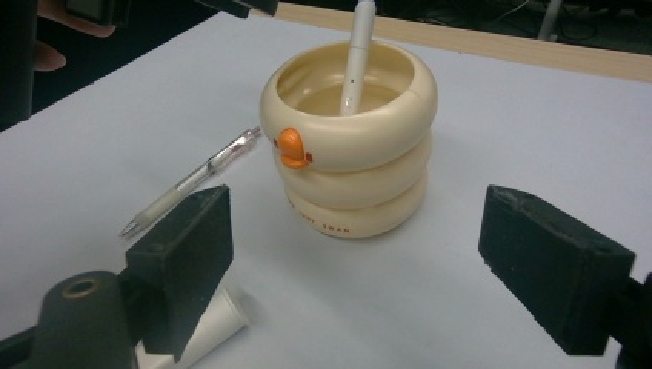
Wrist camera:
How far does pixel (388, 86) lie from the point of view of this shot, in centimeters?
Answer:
22.6 cm
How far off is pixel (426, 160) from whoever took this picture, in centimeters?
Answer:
20.0 cm
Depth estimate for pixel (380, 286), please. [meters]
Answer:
0.204 m
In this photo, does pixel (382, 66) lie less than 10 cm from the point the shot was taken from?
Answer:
No
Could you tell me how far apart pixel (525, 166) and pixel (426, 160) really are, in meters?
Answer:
0.103 m
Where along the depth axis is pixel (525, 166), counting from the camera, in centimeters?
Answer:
25.0 cm
